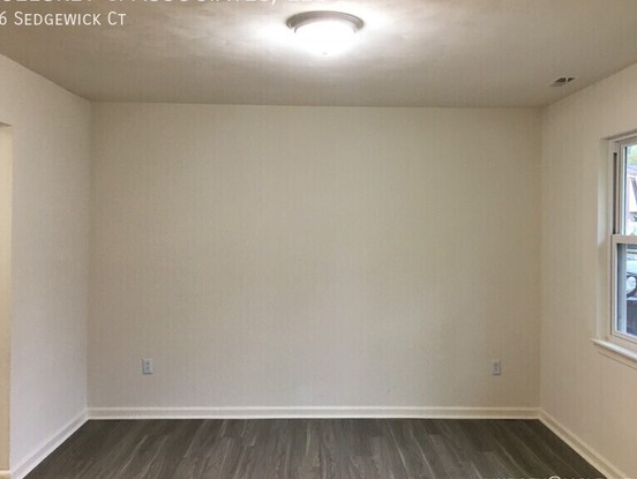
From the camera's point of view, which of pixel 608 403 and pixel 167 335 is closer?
pixel 608 403

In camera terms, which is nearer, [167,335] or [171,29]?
[171,29]

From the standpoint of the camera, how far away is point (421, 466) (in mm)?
3207

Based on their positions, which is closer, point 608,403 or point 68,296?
point 608,403

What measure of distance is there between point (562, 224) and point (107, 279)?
357cm

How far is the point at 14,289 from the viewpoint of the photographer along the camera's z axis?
3007mm

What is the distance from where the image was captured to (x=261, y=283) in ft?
13.2

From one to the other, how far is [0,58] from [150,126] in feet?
4.19

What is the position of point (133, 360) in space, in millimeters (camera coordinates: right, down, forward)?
(-1489, 974, 4022)

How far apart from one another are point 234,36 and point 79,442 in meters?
3.00

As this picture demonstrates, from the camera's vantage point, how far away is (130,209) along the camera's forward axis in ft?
13.1

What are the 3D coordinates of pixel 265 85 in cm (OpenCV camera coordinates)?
(-37, -107, 343)

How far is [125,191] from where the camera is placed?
4.00 m

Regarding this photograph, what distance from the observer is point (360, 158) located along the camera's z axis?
4.03 m

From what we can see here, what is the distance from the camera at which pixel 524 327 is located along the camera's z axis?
13.3ft

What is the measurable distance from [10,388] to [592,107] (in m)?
4.06

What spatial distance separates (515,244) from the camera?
4038 millimetres

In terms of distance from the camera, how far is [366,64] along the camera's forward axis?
293 centimetres

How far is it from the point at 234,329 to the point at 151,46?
88.6 inches

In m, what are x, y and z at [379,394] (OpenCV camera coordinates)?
(0.50, 1.26, 4.05)

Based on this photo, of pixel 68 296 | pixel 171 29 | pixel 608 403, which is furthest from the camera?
pixel 68 296

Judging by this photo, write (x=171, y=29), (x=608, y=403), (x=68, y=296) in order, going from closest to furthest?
(x=171, y=29) → (x=608, y=403) → (x=68, y=296)

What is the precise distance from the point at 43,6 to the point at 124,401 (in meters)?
3.00
